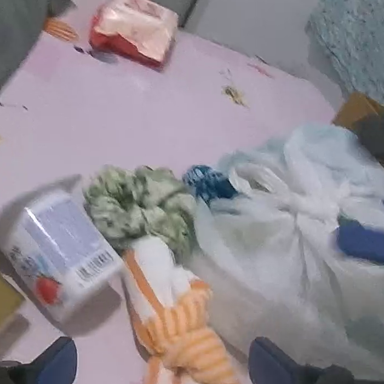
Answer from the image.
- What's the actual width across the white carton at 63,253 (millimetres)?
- 51 millimetres or so.
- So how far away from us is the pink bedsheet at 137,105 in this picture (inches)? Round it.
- Roughly 17 inches from the viewpoint.
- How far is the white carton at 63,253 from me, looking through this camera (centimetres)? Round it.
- Approximately 20 centimetres.
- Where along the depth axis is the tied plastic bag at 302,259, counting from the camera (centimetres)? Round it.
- 25 centimetres or so.
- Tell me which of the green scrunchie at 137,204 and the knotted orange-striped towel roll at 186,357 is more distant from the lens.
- It's the green scrunchie.
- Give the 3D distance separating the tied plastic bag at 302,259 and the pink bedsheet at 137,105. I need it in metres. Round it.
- Straight line: 0.27 metres.
